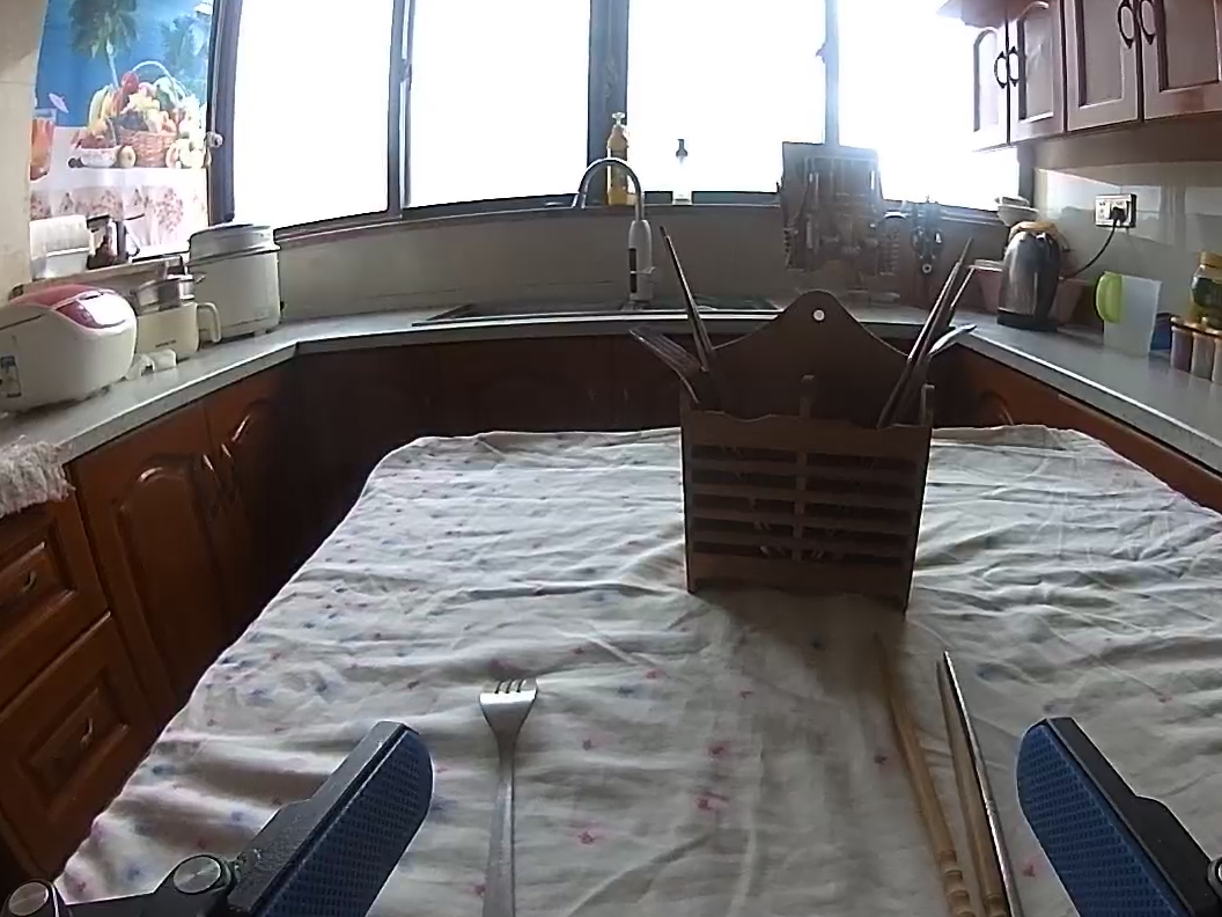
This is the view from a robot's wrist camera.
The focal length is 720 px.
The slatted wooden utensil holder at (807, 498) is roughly 14.4 cm across.
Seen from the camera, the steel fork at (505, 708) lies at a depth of 32.0 cm.
